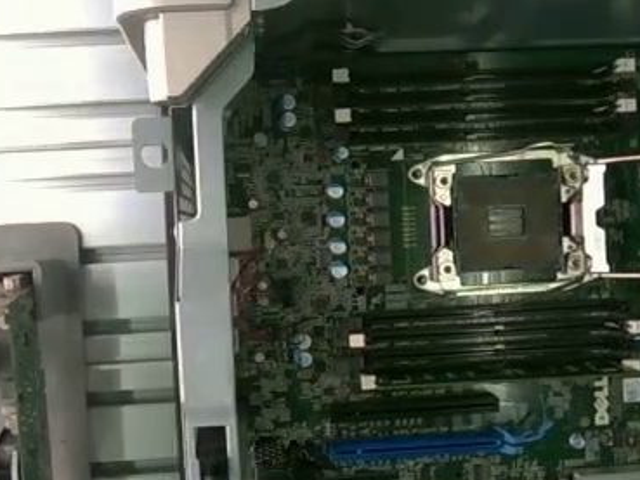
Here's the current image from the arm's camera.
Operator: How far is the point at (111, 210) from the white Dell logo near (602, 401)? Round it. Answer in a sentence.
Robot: That's roughly 29 centimetres.
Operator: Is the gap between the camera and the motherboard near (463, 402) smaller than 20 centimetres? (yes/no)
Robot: no
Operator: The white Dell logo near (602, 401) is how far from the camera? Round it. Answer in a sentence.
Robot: It's about 38 centimetres away.
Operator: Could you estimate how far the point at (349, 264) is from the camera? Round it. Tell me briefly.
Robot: Depth: 36 centimetres.
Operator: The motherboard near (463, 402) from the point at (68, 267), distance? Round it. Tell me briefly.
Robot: Estimated: 22 centimetres.
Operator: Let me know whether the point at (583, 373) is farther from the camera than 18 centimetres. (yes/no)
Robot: yes
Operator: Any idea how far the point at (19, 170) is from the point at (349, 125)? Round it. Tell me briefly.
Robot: Just about 18 centimetres.
